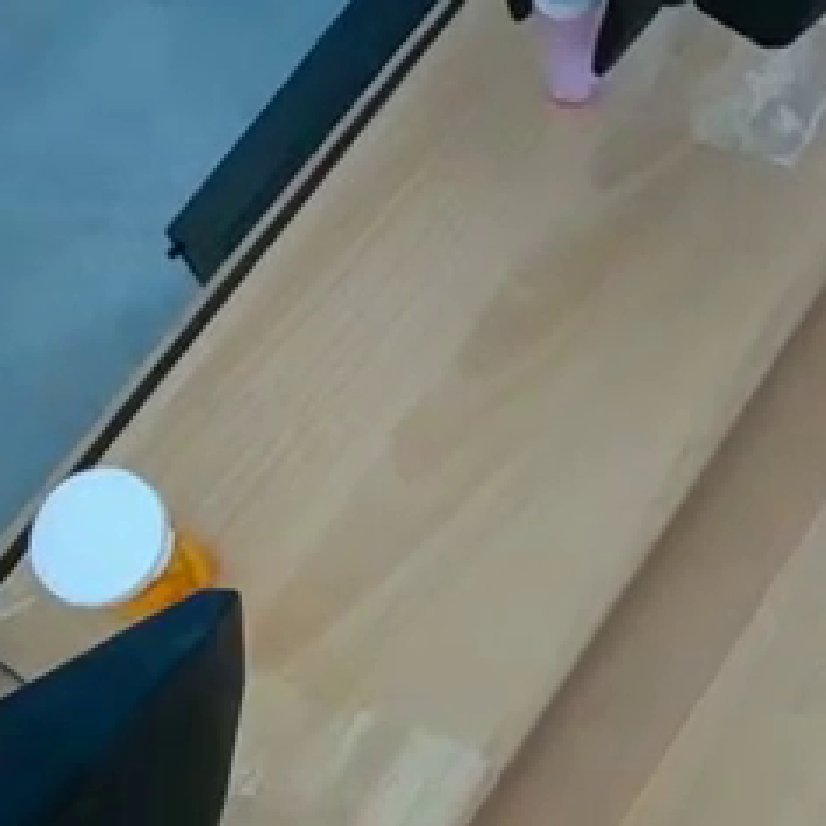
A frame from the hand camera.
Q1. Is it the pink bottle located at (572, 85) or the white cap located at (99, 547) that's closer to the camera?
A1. The white cap.

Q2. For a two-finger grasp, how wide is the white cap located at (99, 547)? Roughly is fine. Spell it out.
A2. Five centimetres.

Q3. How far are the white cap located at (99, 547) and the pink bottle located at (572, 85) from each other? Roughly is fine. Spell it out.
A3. Twenty-six centimetres.

